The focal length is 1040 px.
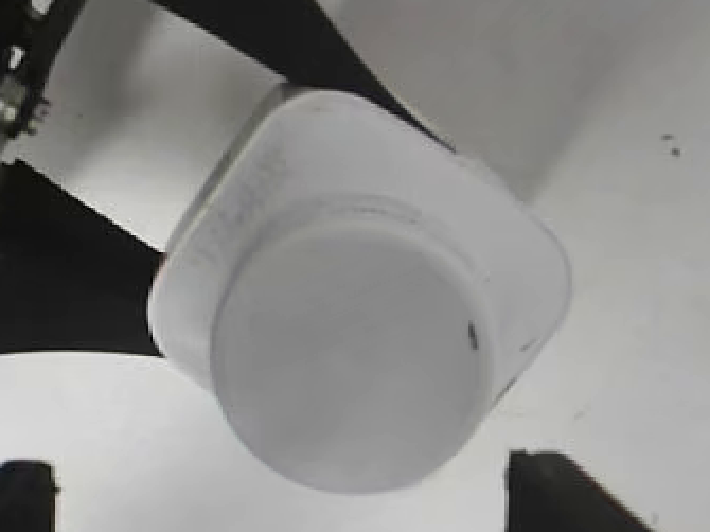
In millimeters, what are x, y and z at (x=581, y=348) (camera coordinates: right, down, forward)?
(57, 21, 265)

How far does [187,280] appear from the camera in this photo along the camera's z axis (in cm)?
16.7

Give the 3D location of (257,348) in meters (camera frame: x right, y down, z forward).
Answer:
(-0.013, 0.011, 0.139)

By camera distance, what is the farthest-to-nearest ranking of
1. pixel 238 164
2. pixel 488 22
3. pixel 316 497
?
pixel 316 497 → pixel 488 22 → pixel 238 164

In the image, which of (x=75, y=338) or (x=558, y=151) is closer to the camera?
(x=75, y=338)

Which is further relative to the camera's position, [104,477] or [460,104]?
[104,477]

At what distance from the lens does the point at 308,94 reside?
0.164 meters

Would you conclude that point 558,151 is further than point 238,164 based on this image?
Yes

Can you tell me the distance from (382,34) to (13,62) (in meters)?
0.117

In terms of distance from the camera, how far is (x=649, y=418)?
26.7cm

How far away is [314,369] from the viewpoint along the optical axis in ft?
0.455

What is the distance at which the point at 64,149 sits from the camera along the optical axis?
263mm

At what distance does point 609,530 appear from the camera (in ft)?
0.323

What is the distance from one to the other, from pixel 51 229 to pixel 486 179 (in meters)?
0.077

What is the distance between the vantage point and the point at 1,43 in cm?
15.1

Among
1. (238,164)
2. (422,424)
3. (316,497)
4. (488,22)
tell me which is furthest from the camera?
(316,497)

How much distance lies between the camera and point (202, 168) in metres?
0.262

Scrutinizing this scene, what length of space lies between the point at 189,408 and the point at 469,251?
0.430ft

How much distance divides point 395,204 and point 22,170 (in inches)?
3.54

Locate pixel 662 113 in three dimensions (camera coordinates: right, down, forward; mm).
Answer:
(72, -36, 253)

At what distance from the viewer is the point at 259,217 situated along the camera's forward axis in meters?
0.158

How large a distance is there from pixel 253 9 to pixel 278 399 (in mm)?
67

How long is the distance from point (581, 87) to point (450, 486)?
106 millimetres
